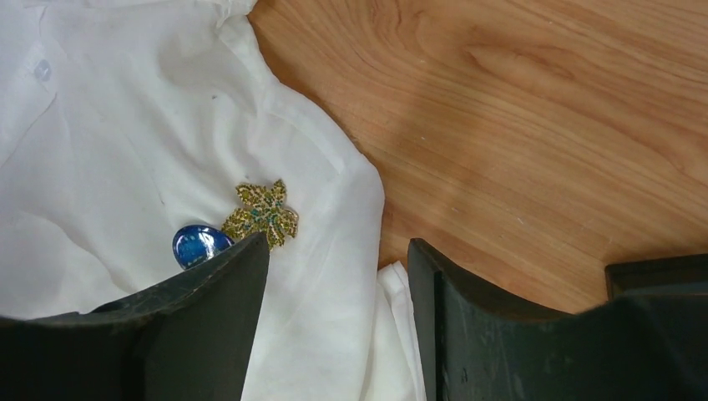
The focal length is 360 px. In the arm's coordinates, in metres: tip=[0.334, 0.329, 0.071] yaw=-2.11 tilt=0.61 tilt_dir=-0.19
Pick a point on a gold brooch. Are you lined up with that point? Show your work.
Gold brooch: pixel (264, 216)
Where the gripper would land if it went straight down: (359, 207)
Error right in the picture ≈ -0.055 m
Error up in the picture ≈ -0.008 m
Picture right, in the arm's axes = (cos(yaw), sin(yaw)) = (cos(-2.11), sin(-2.11)) = (-0.513, -0.858)
Picture up, in the arm's axes = (-sin(yaw), cos(yaw)) = (0.858, -0.513)
Move = error right * picture right + error up * picture up = -0.055 * (-0.513, -0.858) + (-0.008) * (0.858, -0.513) = (0.021, 0.051) m
New position = tip + move = (0.334, 0.329) + (0.021, 0.051) = (0.355, 0.380) m
Distance to move = sqrt(0.021^2 + 0.051^2) = 0.055 m
Lined up (within 0.02 m)? 0.055 >= 0.02, so no
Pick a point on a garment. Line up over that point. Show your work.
Garment: pixel (151, 114)
Where the gripper would land if it went straight down: (359, 207)
Error right in the picture ≈ -0.106 m
Error up in the picture ≈ 0.050 m
Picture right, in the arm's axes = (cos(yaw), sin(yaw)) = (cos(-2.11), sin(-2.11)) = (-0.513, -0.858)
Picture up, in the arm's axes = (-sin(yaw), cos(yaw)) = (0.858, -0.513)
Move = error right * picture right + error up * picture up = -0.106 * (-0.513, -0.858) + 0.050 * (0.858, -0.513) = (0.097, 0.065) m
New position = tip + move = (0.334, 0.329) + (0.097, 0.065) = (0.431, 0.394) m
Distance to move = sqrt(0.097^2 + 0.065^2) = 0.117 m
Lined up before the move (within 0.02 m)? 0.117 >= 0.02, so no
